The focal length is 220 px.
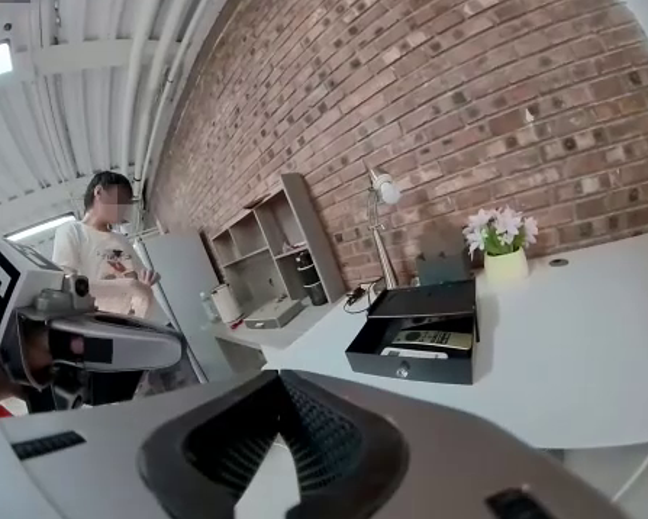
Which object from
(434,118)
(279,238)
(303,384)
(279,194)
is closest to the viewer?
(303,384)

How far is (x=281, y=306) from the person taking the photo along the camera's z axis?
1015 millimetres

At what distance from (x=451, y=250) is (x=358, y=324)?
378 millimetres

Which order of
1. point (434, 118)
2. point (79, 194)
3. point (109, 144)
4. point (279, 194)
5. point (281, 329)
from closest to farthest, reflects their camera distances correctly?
point (434, 118) < point (281, 329) < point (279, 194) < point (109, 144) < point (79, 194)

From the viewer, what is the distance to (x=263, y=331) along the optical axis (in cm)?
90.6

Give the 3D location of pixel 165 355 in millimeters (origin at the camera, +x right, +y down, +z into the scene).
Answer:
(-118, 75, 131)

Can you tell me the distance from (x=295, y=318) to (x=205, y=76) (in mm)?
1697

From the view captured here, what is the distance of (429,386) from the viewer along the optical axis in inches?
13.67

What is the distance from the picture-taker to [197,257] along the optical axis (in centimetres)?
172.9

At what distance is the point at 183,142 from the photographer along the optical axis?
156.1 cm

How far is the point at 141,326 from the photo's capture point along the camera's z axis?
139 millimetres

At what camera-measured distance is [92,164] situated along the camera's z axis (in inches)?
68.86

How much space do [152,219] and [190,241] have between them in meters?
2.057

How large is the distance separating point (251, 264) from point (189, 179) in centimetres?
108.6

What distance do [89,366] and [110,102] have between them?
2.635 meters

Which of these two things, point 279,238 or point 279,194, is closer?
point 279,194

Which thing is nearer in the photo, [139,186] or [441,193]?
[441,193]

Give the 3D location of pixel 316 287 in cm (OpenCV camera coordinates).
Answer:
(-3.1, 12.7, 98.6)

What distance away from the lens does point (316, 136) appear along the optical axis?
88.3 centimetres

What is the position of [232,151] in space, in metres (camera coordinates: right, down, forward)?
(-0.556, -0.698, 1.229)

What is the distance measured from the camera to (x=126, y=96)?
1.019 meters

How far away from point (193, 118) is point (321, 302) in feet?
5.537

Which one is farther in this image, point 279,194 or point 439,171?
point 279,194
